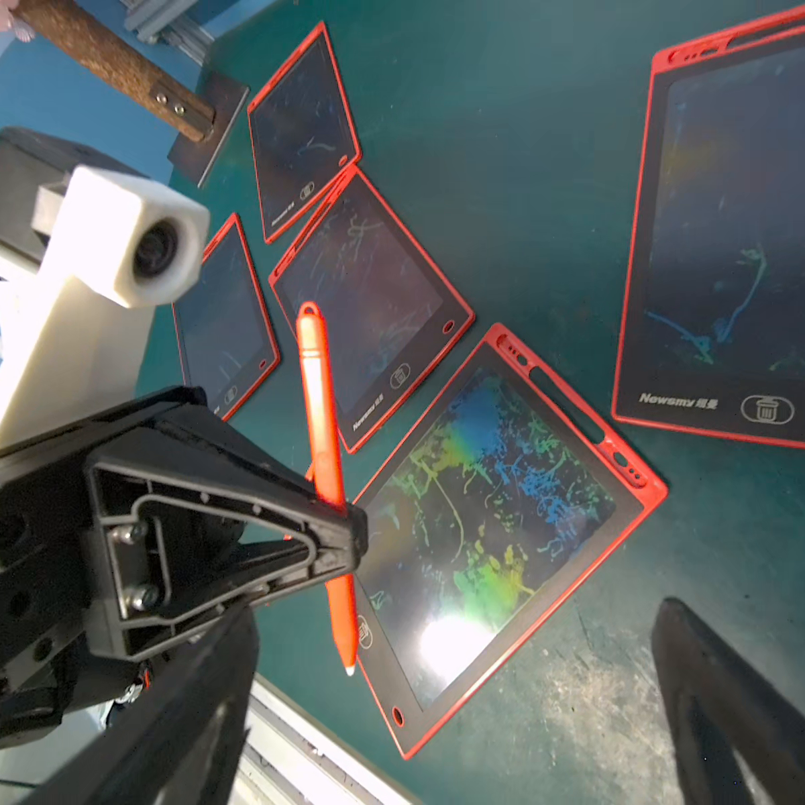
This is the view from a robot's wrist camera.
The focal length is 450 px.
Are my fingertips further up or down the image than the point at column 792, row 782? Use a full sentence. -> The fingertips are further up in the image.
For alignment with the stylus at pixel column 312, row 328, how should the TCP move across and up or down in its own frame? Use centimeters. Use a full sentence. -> To line the gripper up with the stylus at pixel column 312, row 328 in its own frame, it should move 4.7 centimeters to the left and 3.9 centimeters up.
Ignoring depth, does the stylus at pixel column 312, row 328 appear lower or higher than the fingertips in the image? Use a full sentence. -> In the image, the stylus at pixel column 312, row 328 appears higher than the fingertips.
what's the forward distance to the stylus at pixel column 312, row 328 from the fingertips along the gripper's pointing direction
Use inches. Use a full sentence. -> The approach-axis offset between the TCP and the stylus at pixel column 312, row 328 is 2.8 inches.
